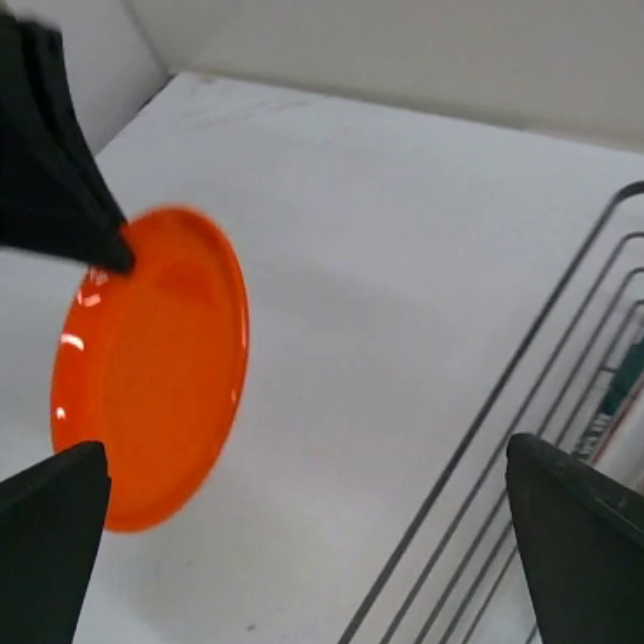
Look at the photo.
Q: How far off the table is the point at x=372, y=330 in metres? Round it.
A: Its height is 0.00 m.
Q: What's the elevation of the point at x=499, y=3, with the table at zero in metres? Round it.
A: It's 0.12 m up.
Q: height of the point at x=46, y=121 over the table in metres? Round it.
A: It's 0.28 m up.
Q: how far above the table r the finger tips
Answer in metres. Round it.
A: I'd estimate 0.31 m.
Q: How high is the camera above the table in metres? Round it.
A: It's 0.44 m up.
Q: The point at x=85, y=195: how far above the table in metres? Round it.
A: It's 0.25 m up.
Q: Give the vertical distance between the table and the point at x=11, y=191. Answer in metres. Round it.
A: It's 0.27 m up.
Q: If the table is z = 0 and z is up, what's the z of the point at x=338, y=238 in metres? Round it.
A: It's 0.00 m up.
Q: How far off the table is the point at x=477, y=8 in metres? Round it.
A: It's 0.11 m up.
